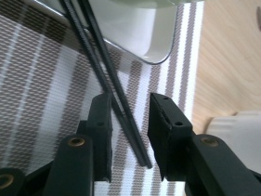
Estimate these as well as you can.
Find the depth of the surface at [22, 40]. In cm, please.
10.0 centimeters
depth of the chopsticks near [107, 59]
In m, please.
0.091 meters
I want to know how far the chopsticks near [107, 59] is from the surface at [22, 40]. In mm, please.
49 millimeters
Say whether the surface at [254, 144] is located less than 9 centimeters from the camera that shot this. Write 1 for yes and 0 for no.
0
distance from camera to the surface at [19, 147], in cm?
9.7 centimeters
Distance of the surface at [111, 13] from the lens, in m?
0.140 meters
